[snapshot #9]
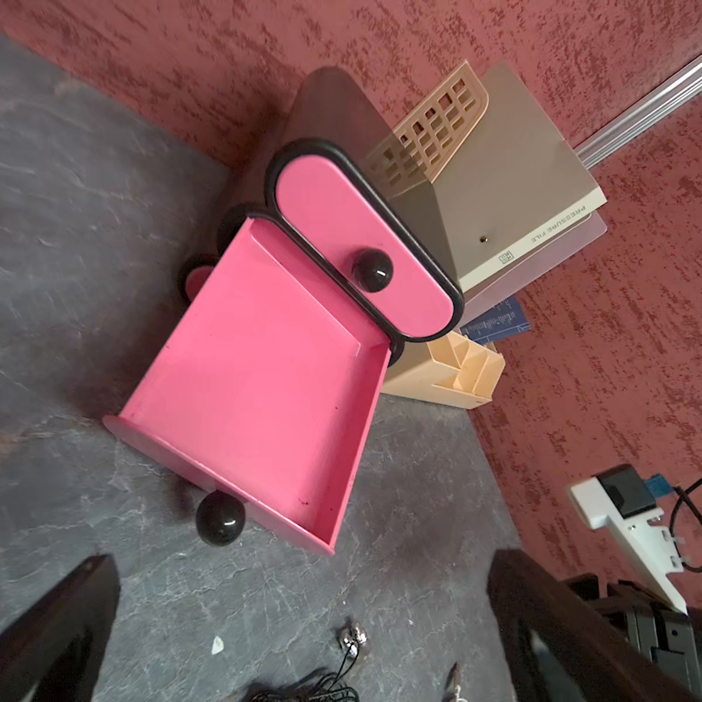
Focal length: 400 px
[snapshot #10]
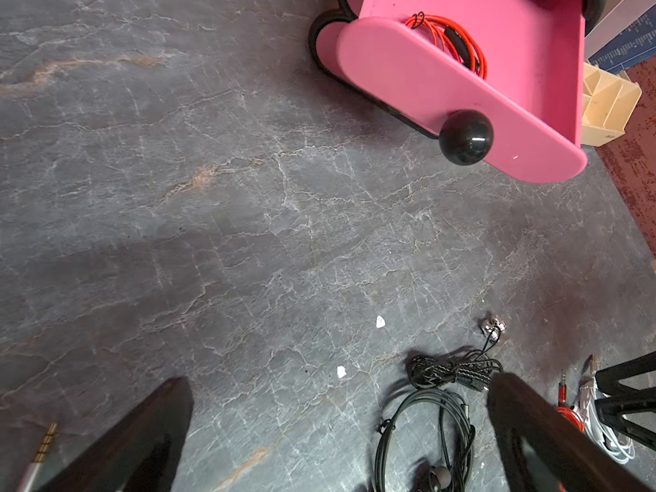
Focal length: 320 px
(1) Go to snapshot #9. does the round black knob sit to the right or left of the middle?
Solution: Left
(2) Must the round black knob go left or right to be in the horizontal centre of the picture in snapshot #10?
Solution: Left
